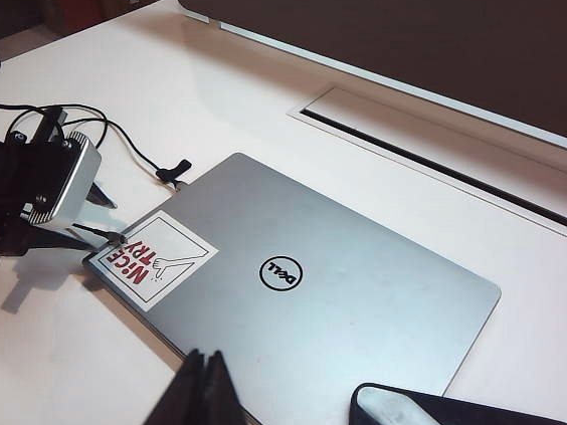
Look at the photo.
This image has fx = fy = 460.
Which horizontal and vertical shift centers the end effector on the black phone?
[A] 10.1 centimeters right; 22.7 centimeters up
[B] 10.1 centimeters left; 22.7 centimeters down
[C] 10.1 centimeters left; 22.7 centimeters up
[D] 10.1 centimeters right; 22.7 centimeters down
Answer: [D] 10.1 centimeters right; 22.7 centimeters down
Approach-axis distance from fingertips to the white rectangular sticker at (163,253), please.
[A] 14.2 centimeters
[B] 29.0 centimeters
Answer: [B] 29.0 centimeters
how much to nudge the hand left or right for the white rectangular sticker at (163,253)
[A] 8.4 centimeters right
[B] 8.4 centimeters left
Answer: [B] 8.4 centimeters left
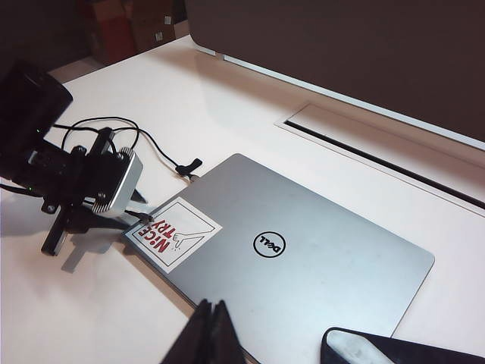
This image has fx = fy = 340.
Which horizontal and vertical shift centers the end effector on the black phone?
[A] 9.9 centimeters right; 22.7 centimeters up
[B] 9.9 centimeters right; 22.7 centimeters down
[C] 9.9 centimeters left; 22.7 centimeters up
[D] 9.9 centimeters left; 22.7 centimeters down
Answer: [B] 9.9 centimeters right; 22.7 centimeters down
Approach-axis distance from fingertips to the white rectangular sticker, please.
[A] 28.9 centimeters
[B] 6.4 centimeters
[C] 17.5 centimeters
[D] 10.6 centimeters
Answer: [A] 28.9 centimeters
how much to nudge the hand left or right for the white rectangular sticker
[A] 8.6 centimeters right
[B] 8.6 centimeters left
Answer: [B] 8.6 centimeters left
